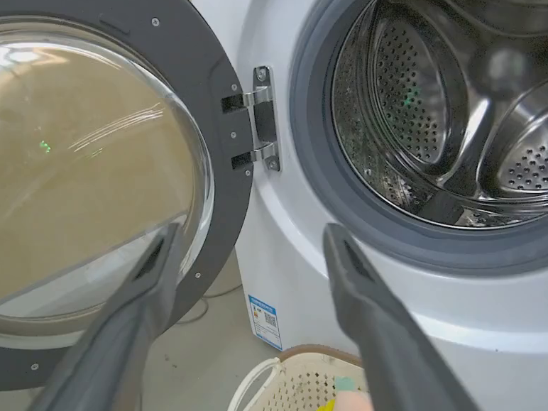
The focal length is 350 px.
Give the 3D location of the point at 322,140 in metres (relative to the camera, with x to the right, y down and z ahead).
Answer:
(0.064, -0.086, 0.471)

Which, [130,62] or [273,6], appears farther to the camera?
[273,6]

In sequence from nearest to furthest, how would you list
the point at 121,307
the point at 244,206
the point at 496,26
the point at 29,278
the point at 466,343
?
the point at 121,307 → the point at 29,278 → the point at 466,343 → the point at 244,206 → the point at 496,26

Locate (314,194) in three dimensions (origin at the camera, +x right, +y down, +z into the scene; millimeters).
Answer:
(55, -15, 484)

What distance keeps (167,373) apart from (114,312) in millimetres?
733

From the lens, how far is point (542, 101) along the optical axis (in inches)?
23.44

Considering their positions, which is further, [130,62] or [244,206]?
[244,206]

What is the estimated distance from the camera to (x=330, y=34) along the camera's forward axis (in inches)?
15.00

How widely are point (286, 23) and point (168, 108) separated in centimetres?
16.8

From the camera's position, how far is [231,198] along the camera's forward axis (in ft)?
1.532

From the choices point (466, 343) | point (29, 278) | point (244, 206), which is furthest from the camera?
point (244, 206)

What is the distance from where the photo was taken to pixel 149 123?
14.63 inches

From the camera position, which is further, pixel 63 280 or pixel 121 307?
pixel 63 280

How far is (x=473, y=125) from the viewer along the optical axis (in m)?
0.668

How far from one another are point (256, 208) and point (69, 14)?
1.116 feet

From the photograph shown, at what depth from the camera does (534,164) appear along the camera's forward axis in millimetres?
637

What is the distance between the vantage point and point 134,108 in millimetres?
359

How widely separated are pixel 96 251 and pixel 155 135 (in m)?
0.146

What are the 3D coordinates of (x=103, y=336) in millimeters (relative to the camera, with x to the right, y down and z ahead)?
(-35, 27, 68)

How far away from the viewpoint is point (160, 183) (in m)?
0.396

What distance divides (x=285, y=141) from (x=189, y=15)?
0.628 feet

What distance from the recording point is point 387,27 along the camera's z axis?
0.710m

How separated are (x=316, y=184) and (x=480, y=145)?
0.395 metres
